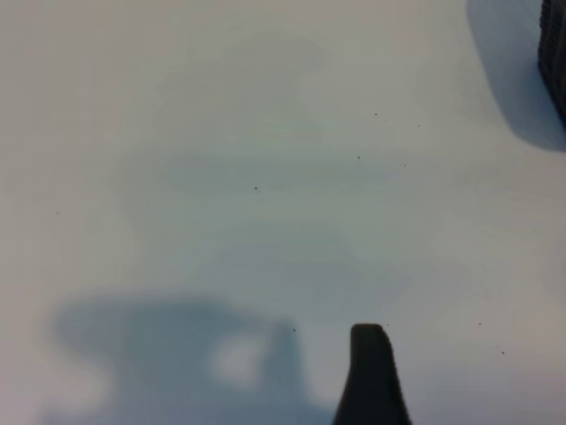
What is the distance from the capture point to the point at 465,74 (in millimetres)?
347

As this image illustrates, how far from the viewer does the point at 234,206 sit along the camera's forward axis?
0.294m

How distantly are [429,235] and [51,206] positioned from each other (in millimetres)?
239

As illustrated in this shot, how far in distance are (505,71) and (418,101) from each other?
7.7cm

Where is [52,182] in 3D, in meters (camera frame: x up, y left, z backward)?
(0.012, 0.153, -0.298)

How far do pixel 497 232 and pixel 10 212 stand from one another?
307 millimetres

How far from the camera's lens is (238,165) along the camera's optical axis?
30.7 centimetres

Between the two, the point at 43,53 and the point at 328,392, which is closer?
the point at 328,392

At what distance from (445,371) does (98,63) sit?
0.313m

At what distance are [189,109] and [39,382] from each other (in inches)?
7.54

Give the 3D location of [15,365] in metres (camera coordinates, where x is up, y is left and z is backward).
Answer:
(-0.090, 0.149, -0.251)

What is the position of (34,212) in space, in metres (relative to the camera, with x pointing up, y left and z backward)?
(-0.008, 0.160, -0.289)

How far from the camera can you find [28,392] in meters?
0.248

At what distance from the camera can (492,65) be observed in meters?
0.353

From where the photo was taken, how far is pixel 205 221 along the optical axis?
0.289 metres

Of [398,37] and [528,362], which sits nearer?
[528,362]

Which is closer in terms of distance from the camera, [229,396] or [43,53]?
[229,396]

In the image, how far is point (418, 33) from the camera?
0.364 m

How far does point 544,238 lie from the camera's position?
29.1 centimetres

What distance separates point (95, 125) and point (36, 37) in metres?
0.099

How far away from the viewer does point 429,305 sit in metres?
0.269
